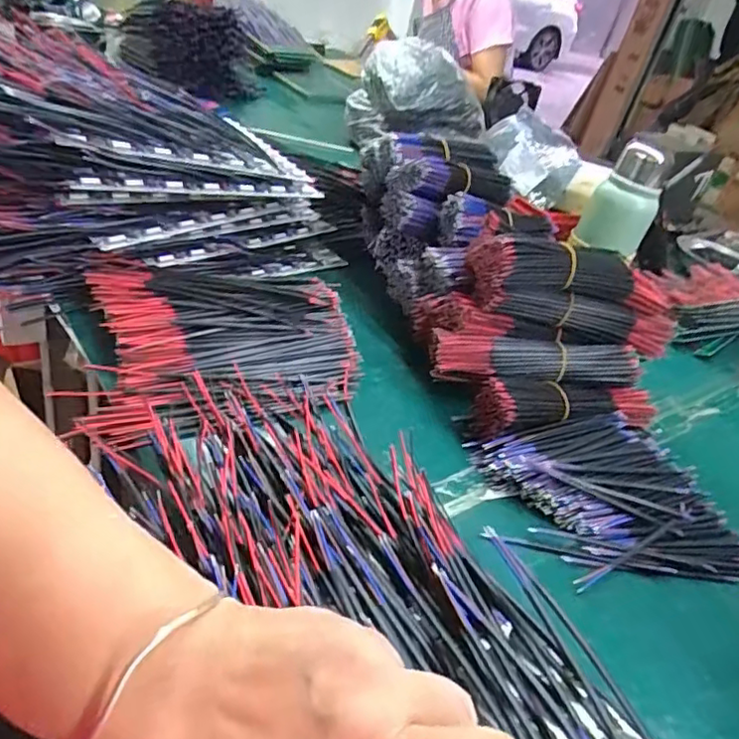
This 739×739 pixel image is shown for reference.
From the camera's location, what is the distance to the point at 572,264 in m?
0.52

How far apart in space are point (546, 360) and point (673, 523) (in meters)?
0.17

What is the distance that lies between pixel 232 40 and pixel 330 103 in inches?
10.23

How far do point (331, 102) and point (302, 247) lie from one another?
81.2cm

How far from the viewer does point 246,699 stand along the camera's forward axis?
198 millimetres

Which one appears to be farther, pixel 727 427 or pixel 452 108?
pixel 452 108

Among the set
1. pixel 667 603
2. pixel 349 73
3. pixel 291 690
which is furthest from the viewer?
pixel 349 73

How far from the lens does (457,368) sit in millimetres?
525

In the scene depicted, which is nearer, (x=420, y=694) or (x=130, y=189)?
(x=420, y=694)

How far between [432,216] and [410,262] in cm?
5.0

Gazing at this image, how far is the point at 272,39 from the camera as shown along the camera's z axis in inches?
58.37

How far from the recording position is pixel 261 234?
64.6 cm

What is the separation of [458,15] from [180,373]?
156.3 cm

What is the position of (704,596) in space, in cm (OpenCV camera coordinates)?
(23.6, 16.0, 43.3)

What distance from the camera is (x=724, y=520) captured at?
1.658 ft

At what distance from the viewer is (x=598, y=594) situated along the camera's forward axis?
0.41 meters

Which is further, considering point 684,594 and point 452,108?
point 452,108

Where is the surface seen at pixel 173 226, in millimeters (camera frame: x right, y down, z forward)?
(-178, -130, 558)

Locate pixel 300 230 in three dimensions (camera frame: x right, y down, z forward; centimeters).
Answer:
(-7.7, -15.5, 68.6)

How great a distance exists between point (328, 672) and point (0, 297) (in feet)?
1.43

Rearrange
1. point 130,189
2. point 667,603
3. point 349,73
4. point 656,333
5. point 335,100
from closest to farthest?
point 667,603 < point 130,189 < point 656,333 < point 335,100 < point 349,73

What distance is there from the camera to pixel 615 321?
0.56 meters

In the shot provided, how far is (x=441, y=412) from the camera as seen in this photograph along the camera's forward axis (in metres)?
0.53
